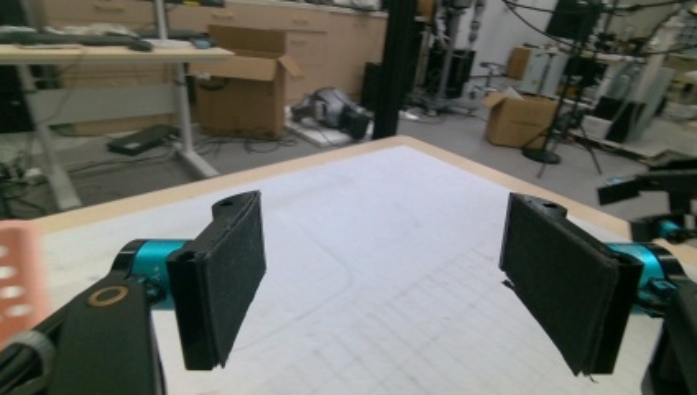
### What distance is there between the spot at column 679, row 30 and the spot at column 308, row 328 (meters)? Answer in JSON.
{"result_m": 3.82}

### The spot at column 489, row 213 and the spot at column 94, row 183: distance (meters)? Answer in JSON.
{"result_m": 1.83}

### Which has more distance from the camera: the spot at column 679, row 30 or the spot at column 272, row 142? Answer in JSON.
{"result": "spot at column 679, row 30"}

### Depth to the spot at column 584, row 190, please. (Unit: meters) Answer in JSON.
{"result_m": 2.16}

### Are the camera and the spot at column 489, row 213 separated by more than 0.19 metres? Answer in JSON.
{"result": true}

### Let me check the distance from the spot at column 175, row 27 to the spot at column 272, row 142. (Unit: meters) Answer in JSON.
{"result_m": 0.86}

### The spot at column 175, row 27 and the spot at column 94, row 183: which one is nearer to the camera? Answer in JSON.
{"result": "spot at column 94, row 183"}

